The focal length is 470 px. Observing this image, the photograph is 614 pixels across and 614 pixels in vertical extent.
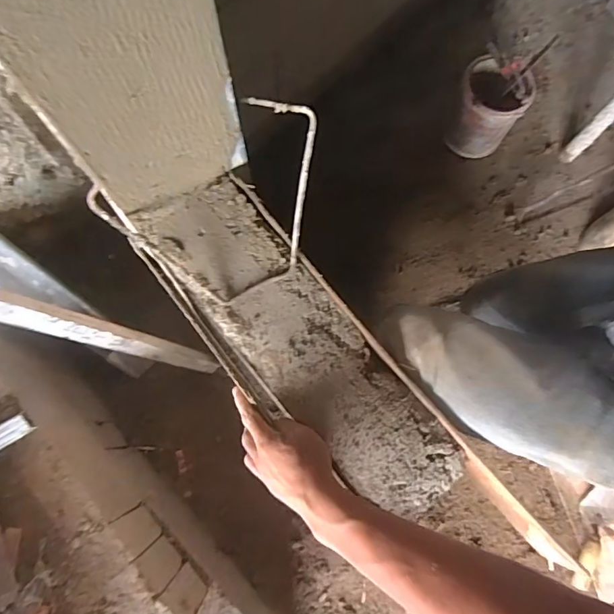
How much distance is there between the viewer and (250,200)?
604mm

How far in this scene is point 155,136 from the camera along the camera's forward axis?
477mm

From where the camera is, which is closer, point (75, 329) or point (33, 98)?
point (33, 98)

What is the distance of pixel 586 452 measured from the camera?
1.420 ft

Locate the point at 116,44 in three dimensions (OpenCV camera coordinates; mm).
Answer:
(-148, -200, 370)

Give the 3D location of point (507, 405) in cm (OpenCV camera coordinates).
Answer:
(20.8, 10.5, 48.5)

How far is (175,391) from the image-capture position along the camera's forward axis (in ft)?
4.031

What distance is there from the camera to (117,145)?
45.0cm

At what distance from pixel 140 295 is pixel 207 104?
0.953 m

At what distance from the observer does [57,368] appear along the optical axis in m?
1.050

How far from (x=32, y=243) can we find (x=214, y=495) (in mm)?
777

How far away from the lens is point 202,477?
118.1 centimetres

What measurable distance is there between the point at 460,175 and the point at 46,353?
1.212m

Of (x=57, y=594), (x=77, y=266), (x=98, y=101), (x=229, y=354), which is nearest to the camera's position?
(x=98, y=101)

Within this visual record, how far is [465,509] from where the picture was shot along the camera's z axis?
1.143 meters

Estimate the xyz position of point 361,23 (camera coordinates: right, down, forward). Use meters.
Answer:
(0.144, -0.748, 1.304)

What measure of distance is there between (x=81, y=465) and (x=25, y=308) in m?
0.315

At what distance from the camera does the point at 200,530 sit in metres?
1.098

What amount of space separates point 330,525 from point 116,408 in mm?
907

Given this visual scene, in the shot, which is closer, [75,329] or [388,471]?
[388,471]

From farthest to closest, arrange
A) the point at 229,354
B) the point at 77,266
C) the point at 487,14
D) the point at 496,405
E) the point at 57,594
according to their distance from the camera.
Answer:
the point at 487,14 → the point at 77,266 → the point at 57,594 → the point at 229,354 → the point at 496,405

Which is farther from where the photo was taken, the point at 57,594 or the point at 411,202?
the point at 411,202

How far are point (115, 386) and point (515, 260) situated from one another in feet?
3.706
